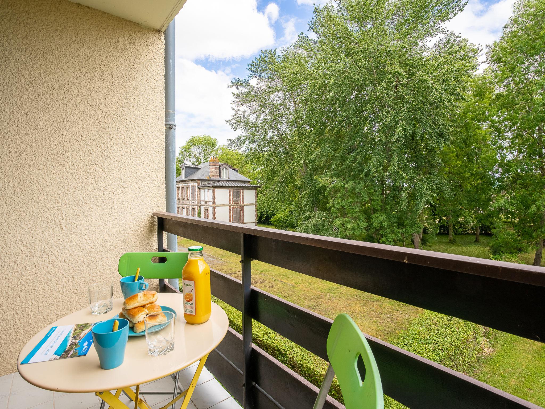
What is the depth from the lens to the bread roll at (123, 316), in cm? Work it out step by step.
Opposite edges: (118, 313), (133, 327)
Physical span across the view ≈ 5.9 cm
Apparent span = √((133 - 118)² + (327 - 313)²) = 21 px
Focal length ≈ 280 px
Distance = focal length × physical span / apparent span = 280 × 5.9 / 21 = 78.7 cm
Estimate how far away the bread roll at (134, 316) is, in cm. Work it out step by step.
Opposite edges: (122, 313), (147, 311)
Physical span across the view ≈ 7.4 cm
Apparent span = √((147 - 122)² + (313 - 311)²) = 25 px
Distance = focal length × physical span / apparent span = 280 × 7.4 / 25 = 82.9 cm
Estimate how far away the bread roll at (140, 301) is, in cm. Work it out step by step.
Opposite edges: (123, 306), (157, 294)
Physical span across the view ≈ 10.6 cm
Apparent span = √((157 - 123)² + (306 - 294)²) = 36 px
Distance = focal length × physical span / apparent span = 280 × 10.6 / 36 = 82.4 cm
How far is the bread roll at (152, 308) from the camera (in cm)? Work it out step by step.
Opposite edges: (145, 309), (160, 306)
Physical span across the view ≈ 4.4 cm
Apparent span = √((160 - 145)² + (309 - 306)²) = 15 px
Distance = focal length × physical span / apparent span = 280 × 4.4 / 15 = 82.1 cm
